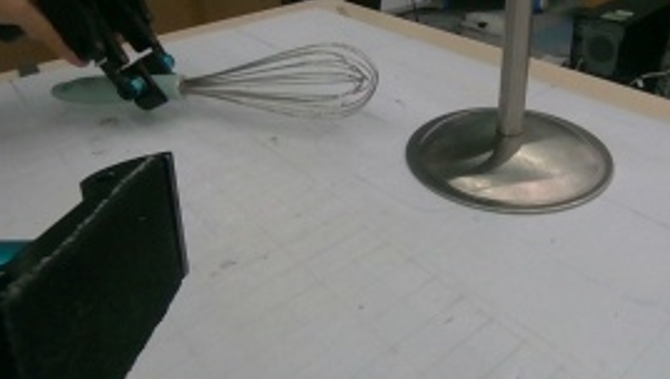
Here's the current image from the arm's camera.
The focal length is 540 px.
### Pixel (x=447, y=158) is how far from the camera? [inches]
15.0 in

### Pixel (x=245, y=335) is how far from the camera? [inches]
10.7 in

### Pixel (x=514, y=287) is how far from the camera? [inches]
11.0 in

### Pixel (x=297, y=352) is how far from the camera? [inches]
10.2 in

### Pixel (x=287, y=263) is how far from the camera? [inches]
12.3 in

